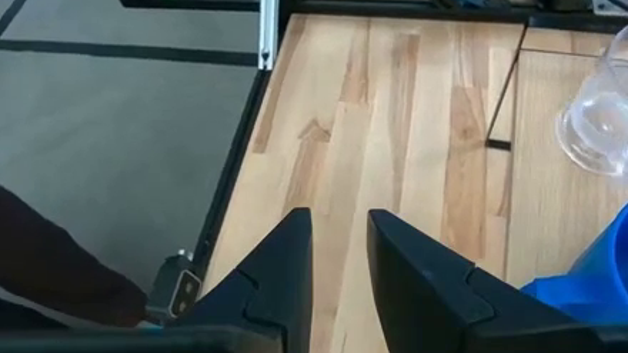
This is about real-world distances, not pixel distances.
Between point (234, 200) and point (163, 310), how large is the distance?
0.484ft

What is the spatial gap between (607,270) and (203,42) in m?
1.867

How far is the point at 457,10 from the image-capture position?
2.012ft

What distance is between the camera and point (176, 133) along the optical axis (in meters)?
1.675

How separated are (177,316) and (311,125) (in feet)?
0.865

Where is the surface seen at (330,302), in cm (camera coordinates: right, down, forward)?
(1.5, 12.1, 45.7)

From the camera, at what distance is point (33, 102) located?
1.840m

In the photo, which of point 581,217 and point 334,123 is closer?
point 581,217

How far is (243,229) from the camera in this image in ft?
1.660

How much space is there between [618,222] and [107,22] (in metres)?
2.210

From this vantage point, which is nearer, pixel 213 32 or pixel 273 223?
pixel 273 223

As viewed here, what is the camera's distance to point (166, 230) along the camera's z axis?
149.2cm

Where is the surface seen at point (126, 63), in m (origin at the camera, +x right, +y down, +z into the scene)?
(-0.778, -0.467, 1.879)

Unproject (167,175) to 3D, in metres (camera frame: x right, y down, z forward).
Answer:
(-0.505, -0.006, 1.594)

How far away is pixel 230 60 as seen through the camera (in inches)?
71.47

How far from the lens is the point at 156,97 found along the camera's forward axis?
5.799ft

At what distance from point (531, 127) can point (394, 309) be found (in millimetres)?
315

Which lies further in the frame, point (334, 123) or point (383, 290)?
point (334, 123)

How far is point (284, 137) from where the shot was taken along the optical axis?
56.1 cm

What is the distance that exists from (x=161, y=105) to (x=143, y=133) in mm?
135

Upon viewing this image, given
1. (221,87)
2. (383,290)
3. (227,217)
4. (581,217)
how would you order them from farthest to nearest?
(221,87) → (227,217) → (581,217) → (383,290)

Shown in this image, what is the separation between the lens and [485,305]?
67mm

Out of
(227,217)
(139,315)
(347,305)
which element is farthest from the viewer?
(139,315)
